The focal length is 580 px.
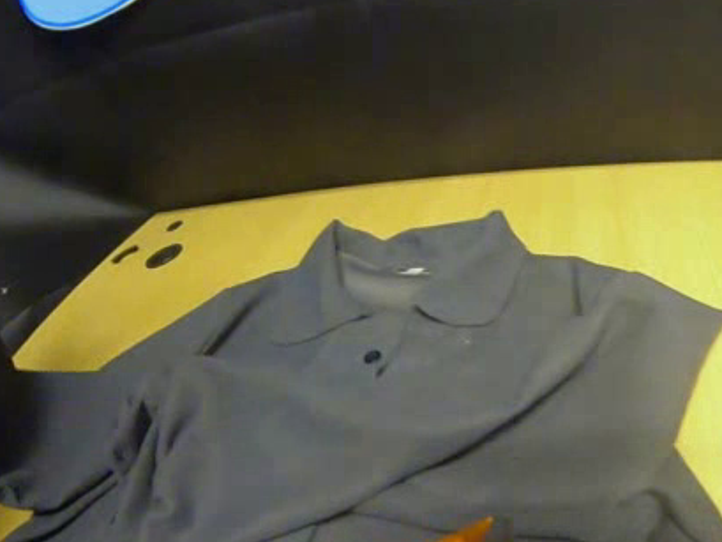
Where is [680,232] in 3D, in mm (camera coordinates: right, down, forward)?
(277, -41, 438)

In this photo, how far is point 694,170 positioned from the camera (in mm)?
520

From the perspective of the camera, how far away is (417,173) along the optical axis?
26.00 inches

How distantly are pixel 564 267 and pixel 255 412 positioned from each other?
264 mm

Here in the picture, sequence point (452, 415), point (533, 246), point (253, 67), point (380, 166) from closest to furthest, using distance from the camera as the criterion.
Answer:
1. point (452, 415)
2. point (533, 246)
3. point (253, 67)
4. point (380, 166)

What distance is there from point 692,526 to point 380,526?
0.163 metres

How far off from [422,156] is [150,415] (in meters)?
0.434

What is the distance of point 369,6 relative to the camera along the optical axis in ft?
1.641

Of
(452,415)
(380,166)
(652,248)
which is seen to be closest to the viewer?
(452,415)

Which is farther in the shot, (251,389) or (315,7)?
(315,7)

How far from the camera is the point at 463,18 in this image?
485mm

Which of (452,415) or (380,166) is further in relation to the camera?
(380,166)

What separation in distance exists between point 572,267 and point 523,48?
0.254m

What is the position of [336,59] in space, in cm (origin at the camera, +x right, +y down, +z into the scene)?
(-4.3, -24.4, 56.0)

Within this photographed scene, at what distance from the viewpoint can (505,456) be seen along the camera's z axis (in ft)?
0.942

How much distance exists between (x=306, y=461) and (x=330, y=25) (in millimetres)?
449

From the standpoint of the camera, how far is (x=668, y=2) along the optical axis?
1.324 feet

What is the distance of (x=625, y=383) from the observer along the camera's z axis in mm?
290

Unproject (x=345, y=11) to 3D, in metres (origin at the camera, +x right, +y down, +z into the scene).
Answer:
(-0.039, -0.283, 0.512)

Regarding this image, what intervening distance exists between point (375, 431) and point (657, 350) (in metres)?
0.177

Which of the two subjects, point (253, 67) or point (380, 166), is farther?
point (380, 166)

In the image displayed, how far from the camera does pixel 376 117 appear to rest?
0.609 metres

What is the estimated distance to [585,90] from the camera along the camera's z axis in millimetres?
508
